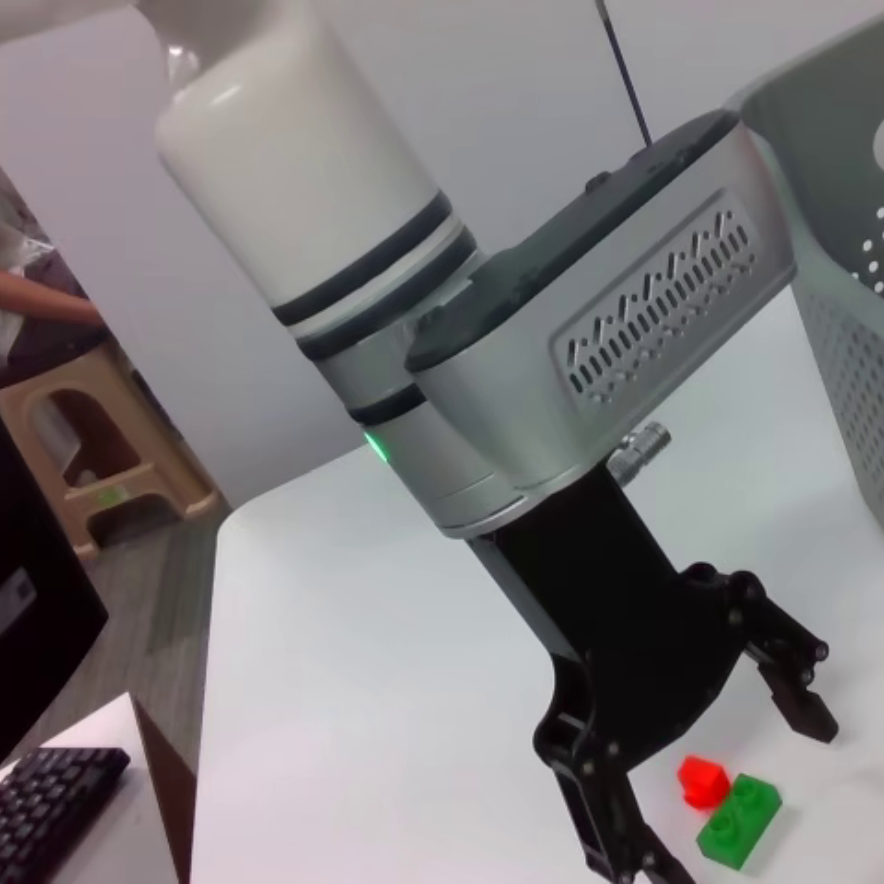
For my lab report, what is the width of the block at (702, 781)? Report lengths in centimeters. 1.9 cm.
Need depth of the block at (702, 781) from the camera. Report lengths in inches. 16.1 in.
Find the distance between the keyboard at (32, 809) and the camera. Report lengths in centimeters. 88.4 cm.
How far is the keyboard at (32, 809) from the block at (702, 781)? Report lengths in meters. 0.681 m.
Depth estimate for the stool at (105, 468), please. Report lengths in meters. 2.645 m.
